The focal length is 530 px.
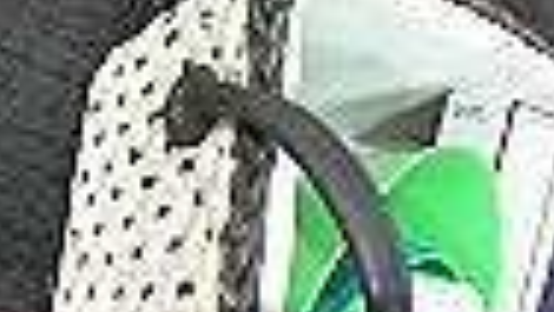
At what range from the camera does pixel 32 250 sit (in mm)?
312

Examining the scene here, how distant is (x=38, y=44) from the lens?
0.318 meters

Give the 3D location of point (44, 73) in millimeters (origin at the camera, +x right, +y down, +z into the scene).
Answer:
(-143, -51, 320)

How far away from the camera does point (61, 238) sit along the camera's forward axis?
1.057 feet

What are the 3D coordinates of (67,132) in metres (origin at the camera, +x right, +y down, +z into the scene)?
(-0.130, -0.015, 0.327)

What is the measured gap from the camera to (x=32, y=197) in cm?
31.3

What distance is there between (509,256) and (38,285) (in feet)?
0.926

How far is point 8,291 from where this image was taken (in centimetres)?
30.4

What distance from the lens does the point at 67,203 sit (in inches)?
12.79

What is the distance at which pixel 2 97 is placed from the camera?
306mm

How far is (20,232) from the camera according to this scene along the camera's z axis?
30.9 cm

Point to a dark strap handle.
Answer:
(327, 197)

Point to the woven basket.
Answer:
(167, 226)
